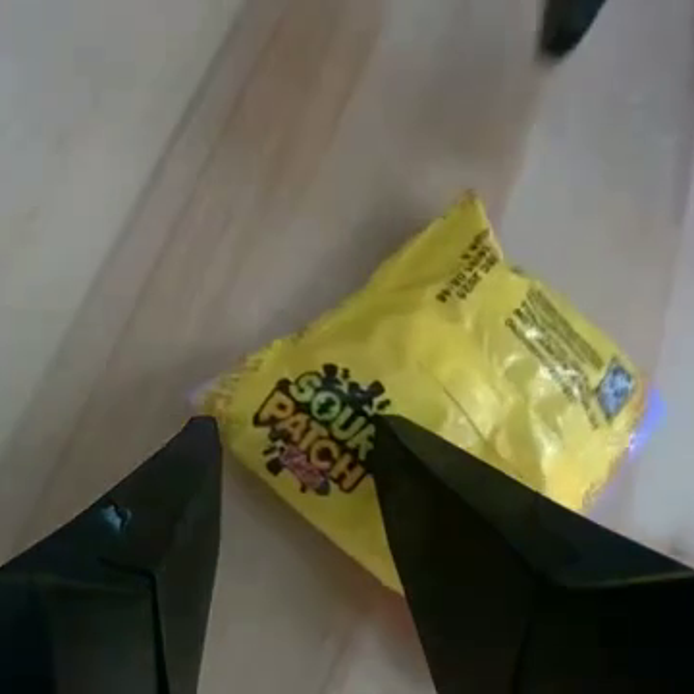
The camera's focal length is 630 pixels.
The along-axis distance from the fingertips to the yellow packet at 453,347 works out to 0.9 centimeters.
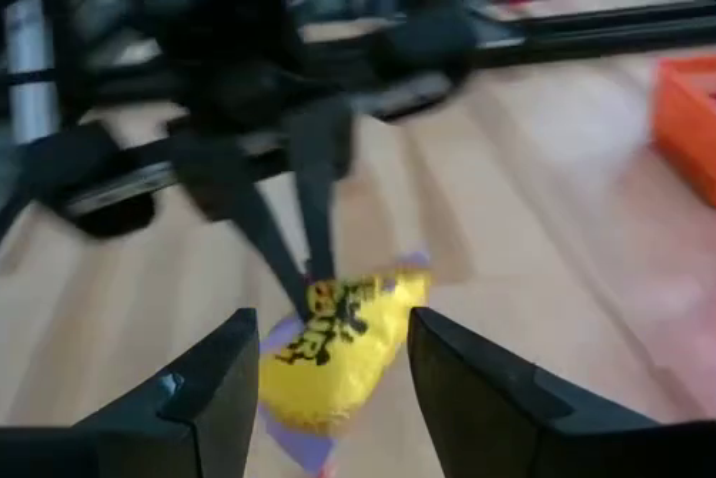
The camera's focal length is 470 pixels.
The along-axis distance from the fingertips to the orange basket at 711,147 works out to 18.9 centimeters.
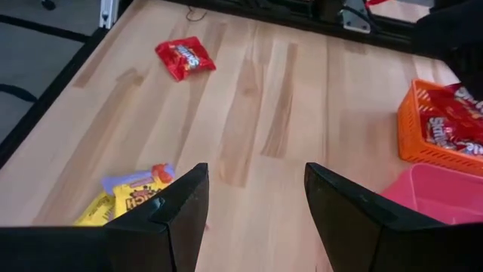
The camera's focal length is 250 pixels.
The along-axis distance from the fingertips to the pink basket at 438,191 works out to 15.1 centimeters.
